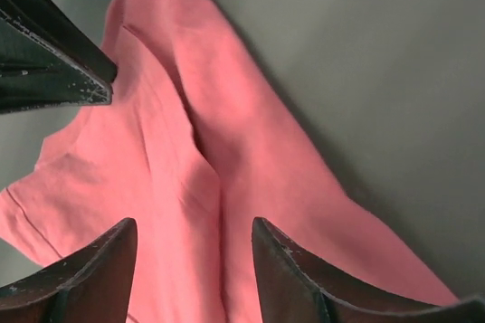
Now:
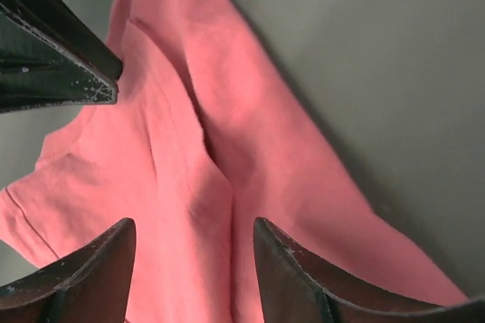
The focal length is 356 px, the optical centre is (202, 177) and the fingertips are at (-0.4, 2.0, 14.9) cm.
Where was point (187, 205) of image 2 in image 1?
[180, 198]
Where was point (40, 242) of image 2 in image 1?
[40, 240]
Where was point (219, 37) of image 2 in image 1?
[206, 40]
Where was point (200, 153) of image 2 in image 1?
[190, 149]
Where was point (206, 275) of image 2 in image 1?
[197, 262]
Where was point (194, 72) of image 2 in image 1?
[183, 73]
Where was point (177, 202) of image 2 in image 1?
[170, 196]
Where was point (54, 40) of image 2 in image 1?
[52, 44]
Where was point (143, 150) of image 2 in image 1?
[137, 148]
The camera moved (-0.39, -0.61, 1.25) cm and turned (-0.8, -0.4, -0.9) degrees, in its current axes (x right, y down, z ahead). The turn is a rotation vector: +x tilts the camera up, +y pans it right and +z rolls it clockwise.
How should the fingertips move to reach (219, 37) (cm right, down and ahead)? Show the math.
Same point in image 1: (206, 40)
Lens distortion: small
Without the rotation = (206, 40) rotated by (0.8, 0.4, 0.9) degrees = (211, 34)
Disparity in x = 211 - 219 = -8 px, too small to triangulate
Depth by eye ≈ 18.0 cm
Right of the camera = (x - centre x) · depth / focal length = (219 - 202) · 18.0 / 356 = 0.9 cm
Down from the camera = (y - centre y) · depth / focal length = (37 - 177) · 18.0 / 356 = -7.1 cm
Offset = (right, down, depth) - fingertips = (0.9, -7.1, 18.0) - (-0.4, 2.0, 14.9) = (1.3, -9.1, 3.1) cm
Would the fingertips close on that exact spot? no
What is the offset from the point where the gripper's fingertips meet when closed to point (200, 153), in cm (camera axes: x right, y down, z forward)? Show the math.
Same point in image 1: (190, 149)
Lens distortion: small
Without the rotation = (190, 149) rotated by (0.8, 0.4, 0.9) degrees = (193, 144)
Disparity in y = 144 - 153 = -9 px, too small to triangulate
Depth by eye ≈ 17.9 cm
Right of the camera = (x - centre x) · depth / focal length = (200 - 202) · 17.9 / 356 = -0.1 cm
Down from the camera = (y - centre y) · depth / focal length = (153 - 177) · 17.9 / 356 = -1.2 cm
Offset = (right, down, depth) - fingertips = (-0.1, -1.2, 17.9) - (-0.4, 2.0, 14.9) = (0.3, -3.2, 3.0) cm
Would the fingertips close on that exact spot? no
